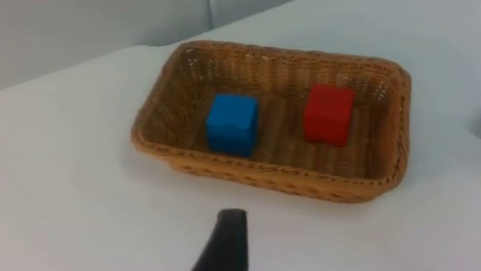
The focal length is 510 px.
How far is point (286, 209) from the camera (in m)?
0.560
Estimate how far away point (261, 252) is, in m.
0.527
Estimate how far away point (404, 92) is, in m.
0.578
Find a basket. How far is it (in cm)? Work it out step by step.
Location: (273, 181)
Edge pixels: (142, 105), (409, 135)
Apparent span = √((409 - 142)² + (135 - 105)²) = 269 px
Real span ≈ 29.4 cm
Distance = focal length × real span / apparent span = 510 × 29.4 / 269 = 55.7 cm
